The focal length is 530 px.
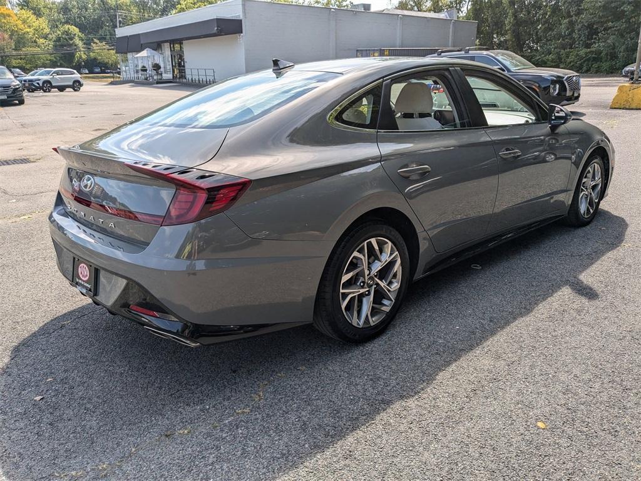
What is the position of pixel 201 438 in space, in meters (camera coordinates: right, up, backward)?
(-0.55, -0.91, -2.44)

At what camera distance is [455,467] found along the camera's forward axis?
2.24 meters

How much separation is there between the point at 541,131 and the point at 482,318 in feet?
5.83

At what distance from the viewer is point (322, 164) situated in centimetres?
278

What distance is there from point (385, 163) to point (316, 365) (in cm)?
122

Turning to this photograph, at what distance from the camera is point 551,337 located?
10.7 ft

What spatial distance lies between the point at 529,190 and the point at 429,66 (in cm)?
135

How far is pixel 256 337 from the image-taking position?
132 inches

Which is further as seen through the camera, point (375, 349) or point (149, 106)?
point (149, 106)

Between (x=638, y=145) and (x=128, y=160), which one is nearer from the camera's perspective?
(x=128, y=160)

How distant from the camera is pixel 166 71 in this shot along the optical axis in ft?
164

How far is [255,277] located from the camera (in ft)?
8.46

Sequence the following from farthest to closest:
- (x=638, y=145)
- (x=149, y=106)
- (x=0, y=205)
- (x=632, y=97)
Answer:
1. (x=149, y=106)
2. (x=632, y=97)
3. (x=638, y=145)
4. (x=0, y=205)

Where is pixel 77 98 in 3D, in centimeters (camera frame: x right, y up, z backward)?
(-1383, 810, -3019)

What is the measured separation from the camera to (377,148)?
10.1 feet

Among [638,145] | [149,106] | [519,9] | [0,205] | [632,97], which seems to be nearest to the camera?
[0,205]

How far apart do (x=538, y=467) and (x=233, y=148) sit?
2.00 metres

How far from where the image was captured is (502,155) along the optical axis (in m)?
3.89

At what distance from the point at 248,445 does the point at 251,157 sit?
53.3 inches

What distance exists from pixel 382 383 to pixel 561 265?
2300mm

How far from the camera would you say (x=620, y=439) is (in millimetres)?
2383

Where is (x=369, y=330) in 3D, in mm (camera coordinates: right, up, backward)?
(299, -546, -3227)

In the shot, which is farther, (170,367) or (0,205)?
(0,205)
